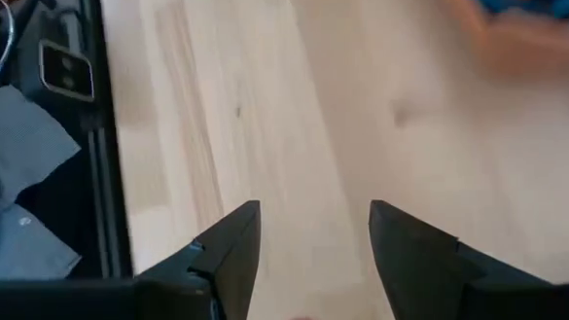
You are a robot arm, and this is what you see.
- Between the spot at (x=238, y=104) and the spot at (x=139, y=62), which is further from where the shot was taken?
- the spot at (x=139, y=62)
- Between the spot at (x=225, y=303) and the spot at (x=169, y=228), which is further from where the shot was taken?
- the spot at (x=169, y=228)
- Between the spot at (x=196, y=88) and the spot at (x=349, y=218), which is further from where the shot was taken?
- the spot at (x=196, y=88)
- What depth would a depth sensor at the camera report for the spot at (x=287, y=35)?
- 249 mm
